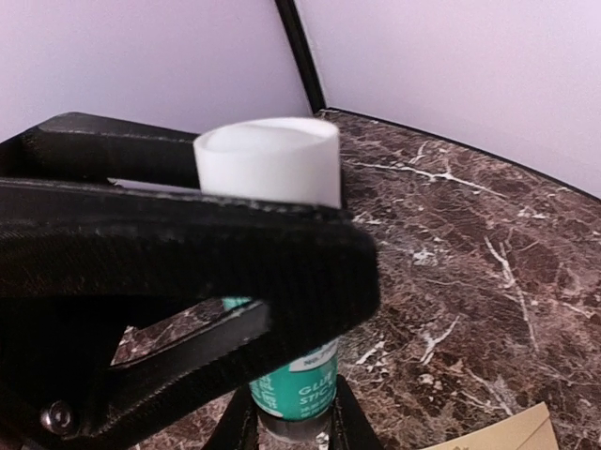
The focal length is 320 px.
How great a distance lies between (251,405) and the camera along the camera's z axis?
0.247 ft

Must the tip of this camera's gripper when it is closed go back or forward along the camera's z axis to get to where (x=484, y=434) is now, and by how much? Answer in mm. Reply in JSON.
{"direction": "forward", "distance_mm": 137}

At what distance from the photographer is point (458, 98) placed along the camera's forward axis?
1.559ft

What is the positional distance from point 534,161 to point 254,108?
1.829ft

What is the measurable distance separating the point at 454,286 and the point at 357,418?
33.7 centimetres

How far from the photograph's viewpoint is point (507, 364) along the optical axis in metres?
0.27

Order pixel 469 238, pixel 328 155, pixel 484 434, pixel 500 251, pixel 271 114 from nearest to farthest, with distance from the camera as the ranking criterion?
pixel 328 155, pixel 484 434, pixel 500 251, pixel 469 238, pixel 271 114

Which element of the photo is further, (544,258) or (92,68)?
(92,68)

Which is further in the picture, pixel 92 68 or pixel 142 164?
pixel 92 68

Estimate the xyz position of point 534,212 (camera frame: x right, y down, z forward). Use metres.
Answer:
(0.351, -0.019, 0.374)

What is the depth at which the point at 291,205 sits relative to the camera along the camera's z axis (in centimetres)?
4.3

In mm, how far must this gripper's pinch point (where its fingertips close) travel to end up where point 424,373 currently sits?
270

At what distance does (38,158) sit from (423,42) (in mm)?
562

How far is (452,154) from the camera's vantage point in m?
0.50

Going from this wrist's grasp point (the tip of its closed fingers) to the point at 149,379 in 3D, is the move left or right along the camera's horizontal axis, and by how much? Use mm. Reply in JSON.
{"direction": "left", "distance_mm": 26}

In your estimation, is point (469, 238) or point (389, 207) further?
point (389, 207)

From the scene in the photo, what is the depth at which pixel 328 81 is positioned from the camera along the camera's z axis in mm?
690

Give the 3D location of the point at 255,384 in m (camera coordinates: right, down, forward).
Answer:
(-0.009, 0.038, 0.070)

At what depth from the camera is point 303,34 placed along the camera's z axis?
0.63 m

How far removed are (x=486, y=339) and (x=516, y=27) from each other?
1.367ft

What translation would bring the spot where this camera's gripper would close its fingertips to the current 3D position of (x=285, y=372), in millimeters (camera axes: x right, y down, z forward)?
(-2, -21, -30)

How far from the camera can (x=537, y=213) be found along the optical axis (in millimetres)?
371

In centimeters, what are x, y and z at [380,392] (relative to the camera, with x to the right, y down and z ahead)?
(9.4, 17.6, 30.0)

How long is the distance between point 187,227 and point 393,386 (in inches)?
13.17

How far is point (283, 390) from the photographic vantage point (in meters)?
0.07

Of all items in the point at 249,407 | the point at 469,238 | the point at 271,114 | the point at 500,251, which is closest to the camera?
the point at 249,407

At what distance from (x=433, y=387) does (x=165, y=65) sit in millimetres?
617
